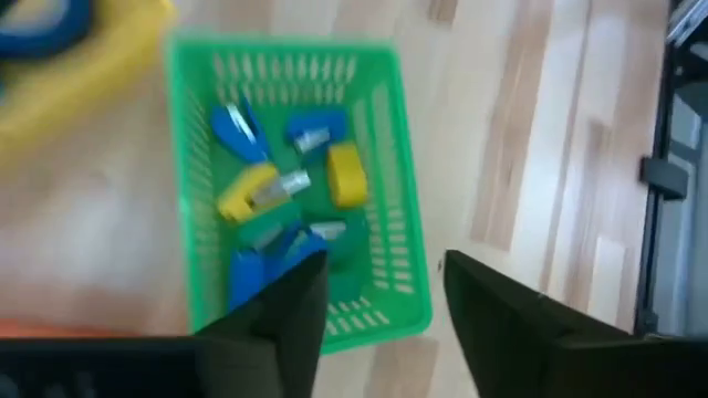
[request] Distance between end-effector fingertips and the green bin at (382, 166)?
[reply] about 4.2 inches
